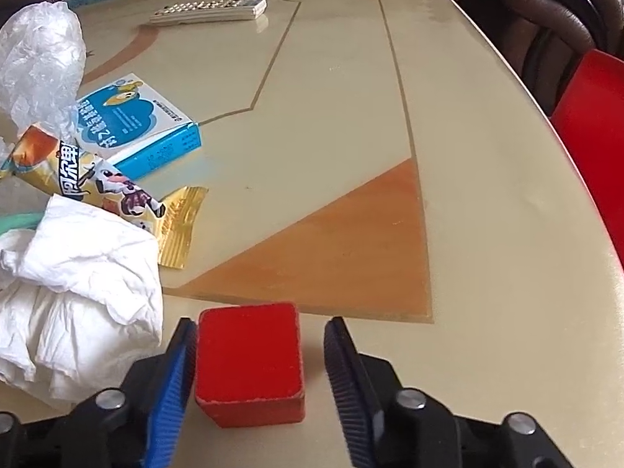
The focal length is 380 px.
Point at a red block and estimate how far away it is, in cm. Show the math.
Location: (250, 363)
Endpoints: (196, 370), (303, 362)
Size in pixels = sqrt((303 - 196)^2 + (370 - 362)^2) = 107 px
Actual size ≈ 2.9 cm
Depth = focal length * actual size / size in pixels = 380 * 2.9 / 107 = 10.3 cm
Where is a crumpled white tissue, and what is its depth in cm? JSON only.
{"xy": [67, 292], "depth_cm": 11.5}
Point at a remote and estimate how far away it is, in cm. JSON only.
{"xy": [209, 10], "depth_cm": 38.2}
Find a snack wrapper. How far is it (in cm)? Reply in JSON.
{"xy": [98, 179], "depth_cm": 15.8}
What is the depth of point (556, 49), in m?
0.81
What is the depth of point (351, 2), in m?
0.41
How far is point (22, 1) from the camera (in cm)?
108.0
